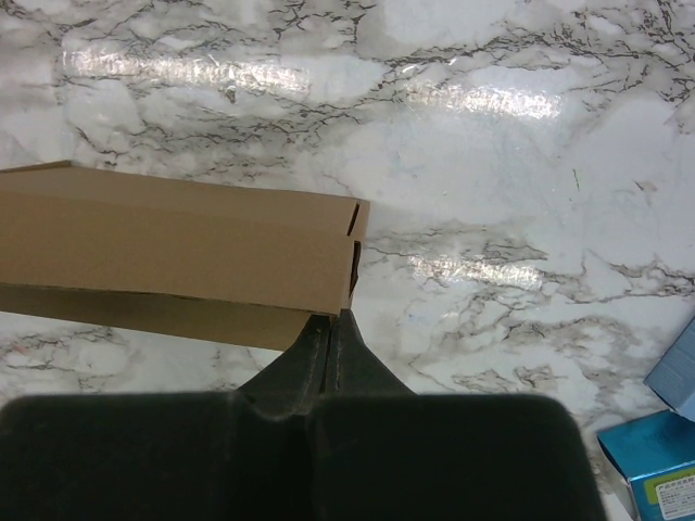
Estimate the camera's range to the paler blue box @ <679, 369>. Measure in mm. Maybe 265 mm.
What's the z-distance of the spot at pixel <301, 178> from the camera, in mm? Approximately 250 mm.
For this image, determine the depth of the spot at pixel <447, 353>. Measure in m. Looks like 0.283 m.
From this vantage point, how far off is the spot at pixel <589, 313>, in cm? Close to 27.1 cm.
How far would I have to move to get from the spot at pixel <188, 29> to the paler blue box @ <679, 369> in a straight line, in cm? I'd say 35.3 cm.
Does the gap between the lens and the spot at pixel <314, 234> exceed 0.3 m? no
